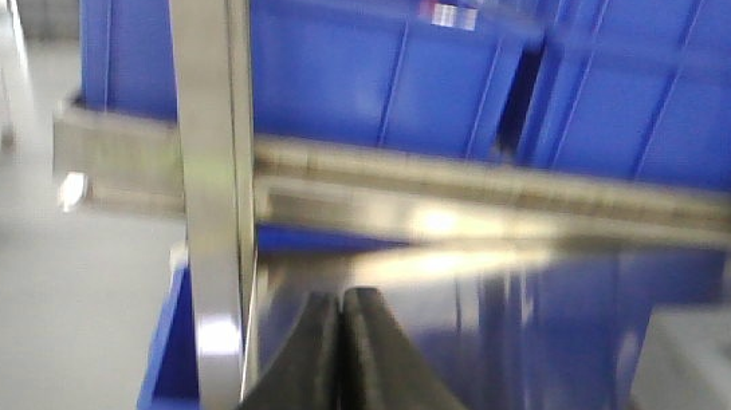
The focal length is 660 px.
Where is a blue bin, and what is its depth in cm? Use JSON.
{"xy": [628, 110], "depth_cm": 72.5}
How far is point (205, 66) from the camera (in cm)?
59.4
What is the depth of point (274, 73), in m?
0.683
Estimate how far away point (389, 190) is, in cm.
67.7
